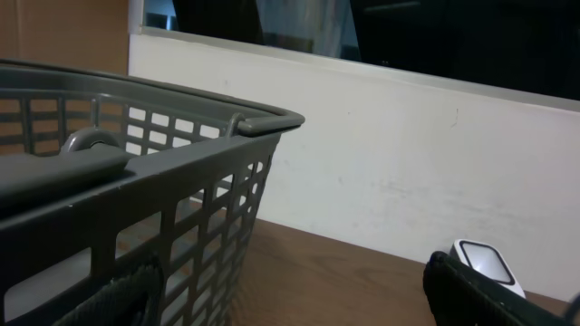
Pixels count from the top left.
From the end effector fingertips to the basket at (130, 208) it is 0.051 metres.
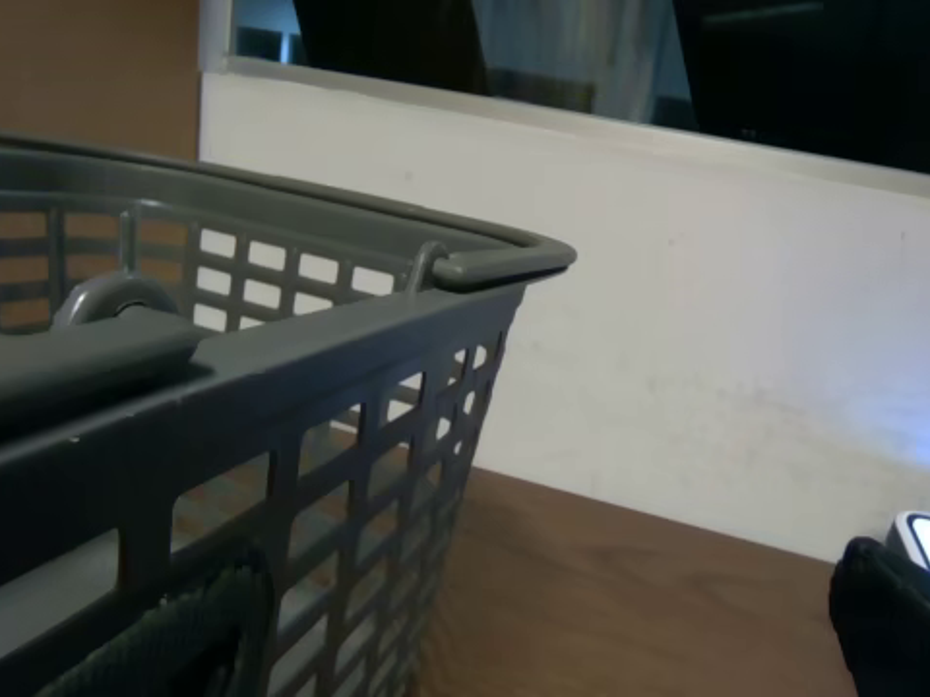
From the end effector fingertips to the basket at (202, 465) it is 0.052 metres.
